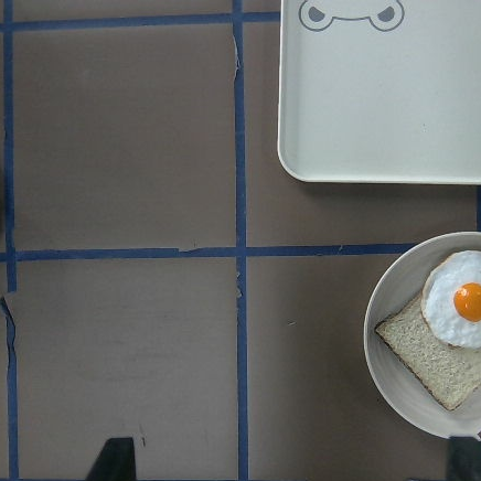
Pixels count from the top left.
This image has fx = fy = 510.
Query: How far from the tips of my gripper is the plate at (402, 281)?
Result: Approximately 36.9 centimeters.
